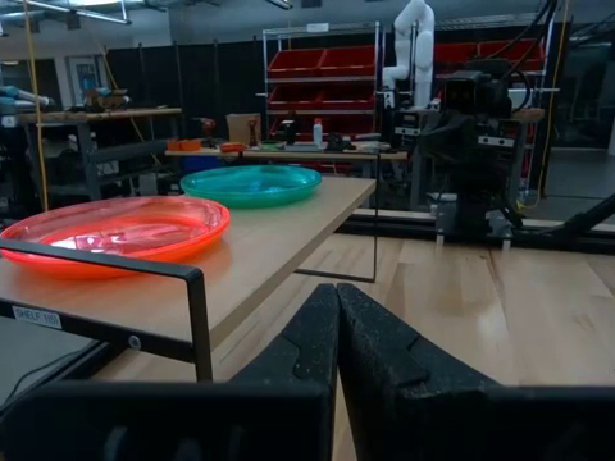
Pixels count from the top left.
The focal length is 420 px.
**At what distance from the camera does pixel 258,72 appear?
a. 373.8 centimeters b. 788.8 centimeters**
a

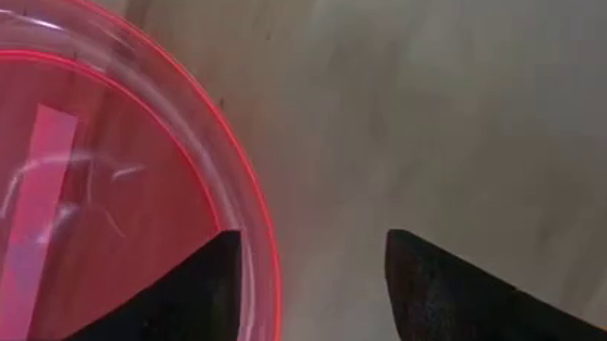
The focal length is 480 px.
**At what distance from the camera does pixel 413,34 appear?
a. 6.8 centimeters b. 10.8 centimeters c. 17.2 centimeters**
b

